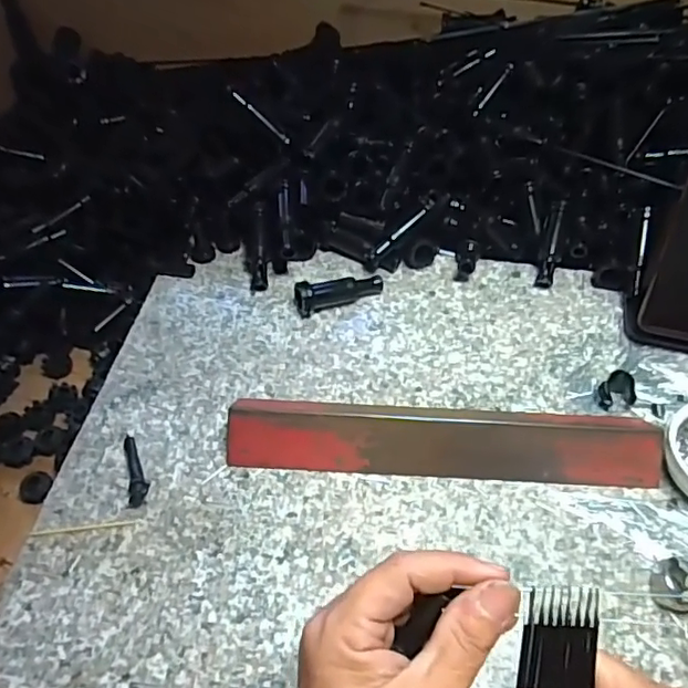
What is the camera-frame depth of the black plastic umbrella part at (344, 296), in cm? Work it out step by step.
Edges: (294, 299), (382, 290)
Real span across the view ≈ 6.6 cm
Apparent span = √((382 − 294)² + (299 − 290)²) = 88 px
Focal length ≈ 620 px
Distance = focal length × real span ÷ apparent span = 620 × 6.6 ÷ 88 = 46.5 cm
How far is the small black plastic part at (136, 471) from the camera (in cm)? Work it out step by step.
Edges: (130, 435), (137, 508)
Real span across the view ≈ 4.4 cm
Apparent span = √((137 − 130)² + (508 − 435)²) = 73 px
Distance = focal length × real span ÷ apparent span = 620 × 4.4 ÷ 73 = 37.4 cm
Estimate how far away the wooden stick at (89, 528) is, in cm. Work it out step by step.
Edges: (29, 535), (136, 522)
Real span across the view ≈ 6.1 cm
Apparent span = √((136 − 29)² + (535 − 522)²) = 108 px
Distance = focal length × real span ÷ apparent span = 620 × 6.1 ÷ 108 = 35.0 cm
